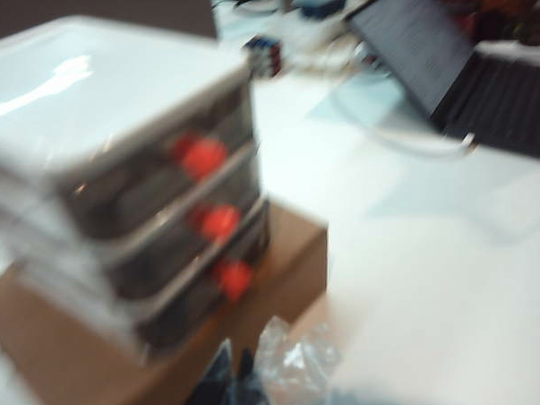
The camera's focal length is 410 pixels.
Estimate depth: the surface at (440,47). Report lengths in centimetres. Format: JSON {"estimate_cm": 70.1}
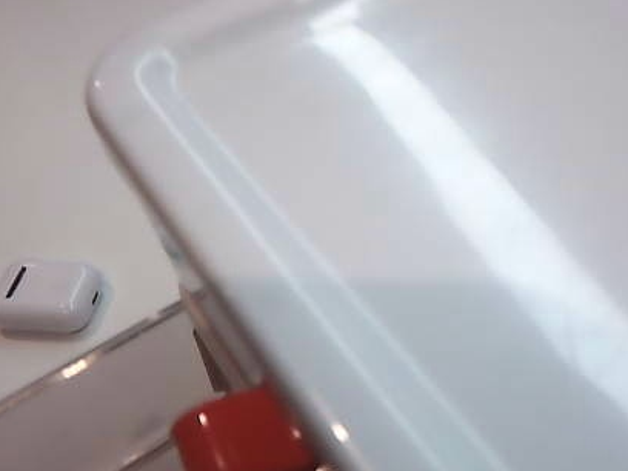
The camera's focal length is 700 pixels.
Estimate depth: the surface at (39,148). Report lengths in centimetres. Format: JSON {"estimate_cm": 51.4}
